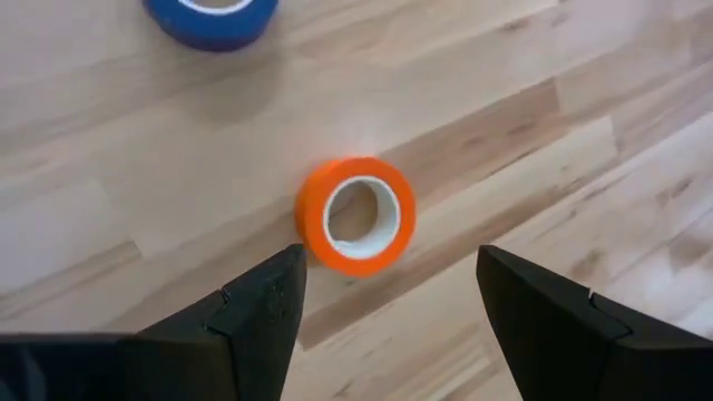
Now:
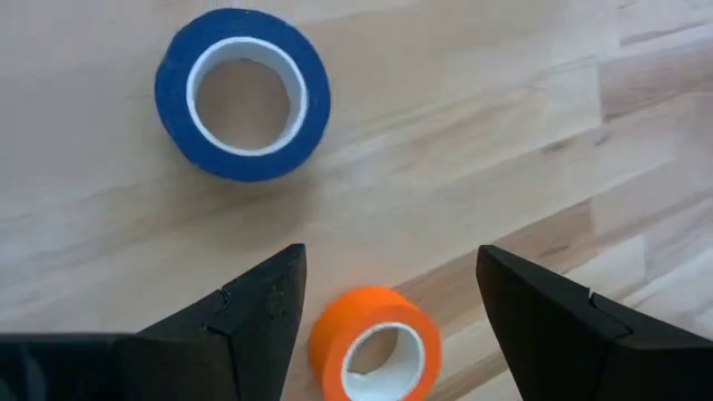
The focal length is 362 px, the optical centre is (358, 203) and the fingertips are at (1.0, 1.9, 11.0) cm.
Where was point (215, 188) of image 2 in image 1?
[193, 62]
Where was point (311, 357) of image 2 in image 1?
[295, 218]
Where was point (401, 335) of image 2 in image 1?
[379, 195]
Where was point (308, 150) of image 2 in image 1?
[268, 11]
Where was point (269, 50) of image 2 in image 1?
out of view
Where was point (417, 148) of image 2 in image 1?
[377, 25]
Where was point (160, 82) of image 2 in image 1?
out of view
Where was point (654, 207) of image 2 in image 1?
[620, 87]
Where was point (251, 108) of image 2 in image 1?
out of view
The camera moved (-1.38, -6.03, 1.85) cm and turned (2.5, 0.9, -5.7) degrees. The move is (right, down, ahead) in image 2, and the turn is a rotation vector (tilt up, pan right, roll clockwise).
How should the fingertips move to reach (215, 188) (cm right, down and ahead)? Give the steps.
Same point in image 1: (193, 62)
Lens distortion: small
Without the rotation = (193, 62) rotated by (-2.5, -0.9, 5.7) degrees = (203, 63)
Shift in y = 63 - 188 = -125 px
Pixels from centre = 63 - 203 = -140 px
Depth = (focal length * move down - pixels from centre * move ahead) / shift = (362 * (-6.03) - (-140) * 1.85) / (-125) = (-2182.86 - (-259)) / (-125) = -1923.86 / (-125) = 15.4 cm
Right of the camera = (x - centre x) * depth / focal length = (215 - 358) * 15.4 / 362 = -6.1 cm
Down from the camera = (y - centre y) * depth / focal length = (188 - 203) * 15.4 / 362 = -0.6 cm
Offset = (right, down, depth) - fingertips = (-6.1, -0.6, 15.4) - (1.0, 1.9, 11.0) = (-7.1, -2.5, 4.4) cm
Between the fingers? no
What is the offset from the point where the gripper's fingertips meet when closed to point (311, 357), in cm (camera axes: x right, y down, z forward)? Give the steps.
Same point in image 1: (295, 218)
Lens distortion: small
Without the rotation = (295, 218) rotated by (-2.5, -0.9, 5.7) degrees = (287, 227)
Shift in y = 227 - 357 = -130 px
Pixels from centre = 227 - 203 = 24 px
Depth = (focal length * move down - pixels from centre * move ahead) / shift = (362 * (-6.03) - 24 * 1.85) / (-130) = (-2182.86 - 44.4) / (-130) = -2227.26 / (-130) = 17.1 cm
Right of the camera = (x - centre x) * depth / focal length = (311 - 358) * 17.1 / 362 = -2.2 cm
Down from the camera = (y - centre y) * depth / focal length = (357 - 203) * 17.1 / 362 = 7.3 cm
Offset = (right, down, depth) - fingertips = (-2.2, 7.3, 17.1) - (1.0, 1.9, 11.0) = (-3.2, 5.4, 6.1) cm
Between the fingers? no
